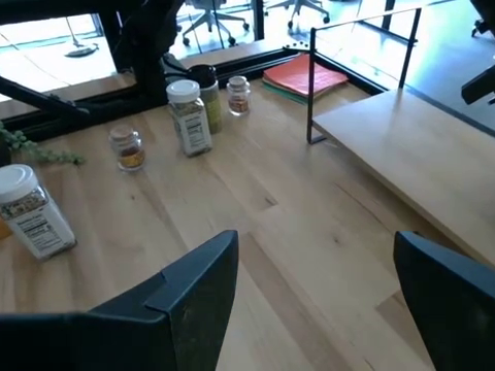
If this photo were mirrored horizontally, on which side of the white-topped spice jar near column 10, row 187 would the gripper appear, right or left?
Left
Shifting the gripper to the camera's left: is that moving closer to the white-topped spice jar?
Yes
